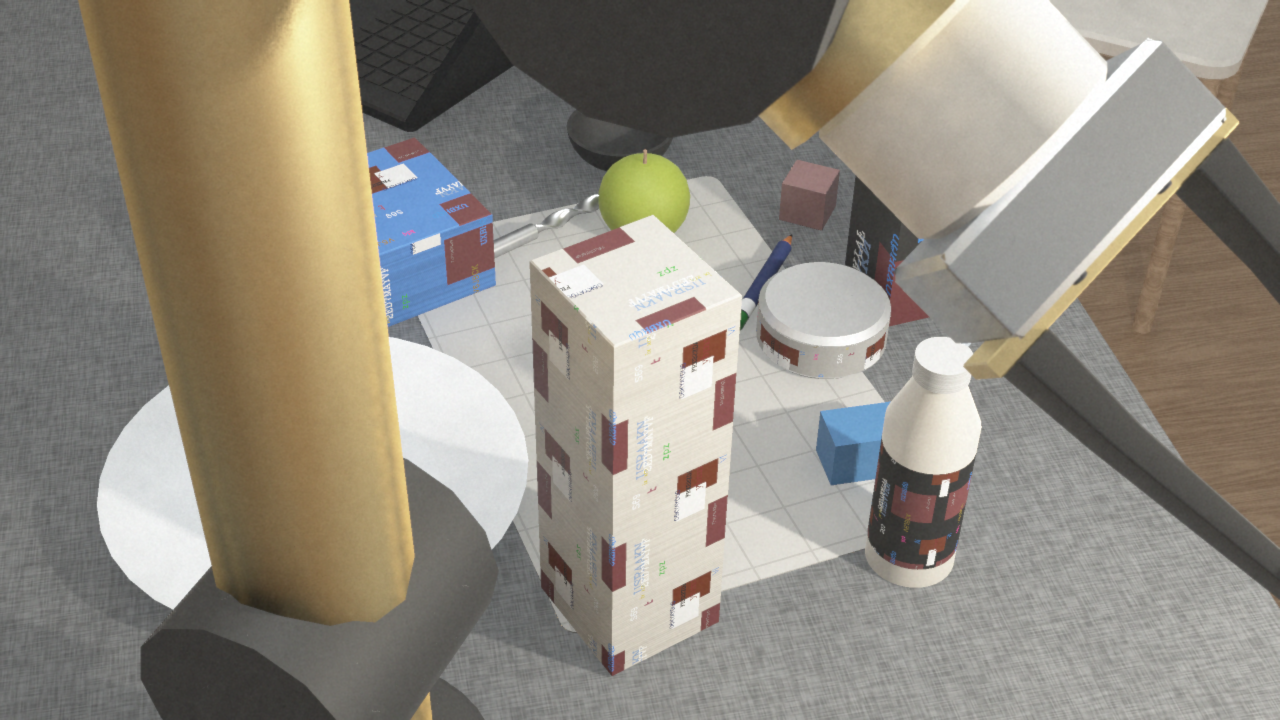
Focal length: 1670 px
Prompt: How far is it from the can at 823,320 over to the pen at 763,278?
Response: 3.3 in

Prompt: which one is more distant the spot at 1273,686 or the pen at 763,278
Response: the pen at 763,278

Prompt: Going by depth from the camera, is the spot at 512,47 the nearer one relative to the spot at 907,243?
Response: yep

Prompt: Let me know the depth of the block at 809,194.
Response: 46.2 in

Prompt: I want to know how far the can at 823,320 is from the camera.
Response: 41.6 in

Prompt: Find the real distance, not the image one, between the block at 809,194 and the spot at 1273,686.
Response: 18.2 in

